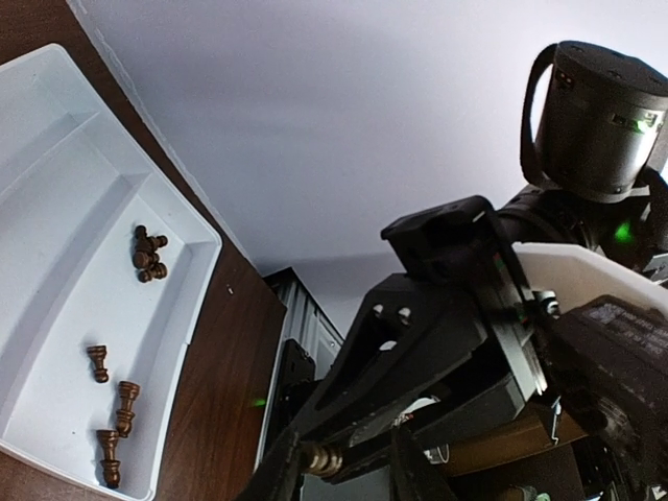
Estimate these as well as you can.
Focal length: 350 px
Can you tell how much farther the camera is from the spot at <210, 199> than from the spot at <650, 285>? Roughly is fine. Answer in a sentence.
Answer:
The distance from the camera to the spot at <210, 199> exceeds that to the spot at <650, 285> by 42 cm.
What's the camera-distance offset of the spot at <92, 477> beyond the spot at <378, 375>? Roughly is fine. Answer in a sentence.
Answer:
Subtracting the depth of the spot at <378, 375> from that of the spot at <92, 477> gives 6 cm.
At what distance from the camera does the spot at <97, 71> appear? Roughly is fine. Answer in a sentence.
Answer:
Measured from the camera, the spot at <97, 71> is 29 cm away.
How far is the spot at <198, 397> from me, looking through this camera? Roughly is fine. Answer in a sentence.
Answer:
The z-distance from the camera to the spot at <198, 397> is 30 cm.
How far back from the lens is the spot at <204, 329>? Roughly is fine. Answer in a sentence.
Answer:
The photo places the spot at <204, 329> at a depth of 34 cm.
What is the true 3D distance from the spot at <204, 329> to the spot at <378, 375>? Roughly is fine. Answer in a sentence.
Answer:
The spot at <204, 329> and the spot at <378, 375> sit about 28 cm from each other.
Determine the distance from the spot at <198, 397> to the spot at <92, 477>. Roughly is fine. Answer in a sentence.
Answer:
The spot at <92, 477> lies at a distance from the spot at <198, 397> of about 14 cm.
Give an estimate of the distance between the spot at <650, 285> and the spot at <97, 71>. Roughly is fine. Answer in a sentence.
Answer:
Going straight from the spot at <650, 285> to the spot at <97, 71> covers 47 cm.
